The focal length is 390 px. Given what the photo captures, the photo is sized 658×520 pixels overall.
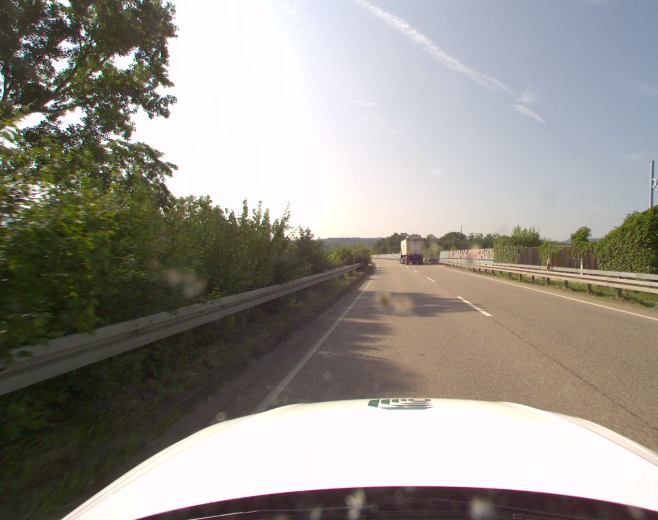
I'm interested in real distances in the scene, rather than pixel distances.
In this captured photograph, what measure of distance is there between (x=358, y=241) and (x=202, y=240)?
88.3ft

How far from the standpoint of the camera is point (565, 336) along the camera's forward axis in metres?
6.44

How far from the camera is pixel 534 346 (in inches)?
232

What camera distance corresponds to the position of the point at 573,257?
20.7m

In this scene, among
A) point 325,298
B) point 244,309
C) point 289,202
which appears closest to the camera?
point 244,309

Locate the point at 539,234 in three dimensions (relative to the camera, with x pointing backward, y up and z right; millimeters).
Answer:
(-32208, 2310, 19172)

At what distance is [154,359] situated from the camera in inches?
189

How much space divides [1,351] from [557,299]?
43.0 ft

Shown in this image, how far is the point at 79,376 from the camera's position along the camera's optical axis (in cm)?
401

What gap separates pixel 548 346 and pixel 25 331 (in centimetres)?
635

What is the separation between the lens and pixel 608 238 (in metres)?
17.0

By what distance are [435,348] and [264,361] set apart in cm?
270

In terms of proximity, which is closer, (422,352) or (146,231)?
(146,231)

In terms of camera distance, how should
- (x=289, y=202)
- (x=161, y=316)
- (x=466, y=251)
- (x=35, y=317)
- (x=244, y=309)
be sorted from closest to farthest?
1. (x=35, y=317)
2. (x=161, y=316)
3. (x=244, y=309)
4. (x=289, y=202)
5. (x=466, y=251)

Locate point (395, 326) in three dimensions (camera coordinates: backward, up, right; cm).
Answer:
(-817, -142, 146)

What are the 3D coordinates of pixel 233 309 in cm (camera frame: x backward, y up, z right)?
(-667, -79, -148)

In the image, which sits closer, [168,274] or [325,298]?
[168,274]

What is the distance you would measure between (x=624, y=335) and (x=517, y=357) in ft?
9.12

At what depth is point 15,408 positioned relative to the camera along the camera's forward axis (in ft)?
10.1

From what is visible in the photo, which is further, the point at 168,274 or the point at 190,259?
the point at 190,259

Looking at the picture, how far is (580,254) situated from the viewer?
1984 cm

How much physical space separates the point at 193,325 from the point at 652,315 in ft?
32.5

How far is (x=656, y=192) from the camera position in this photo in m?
14.4
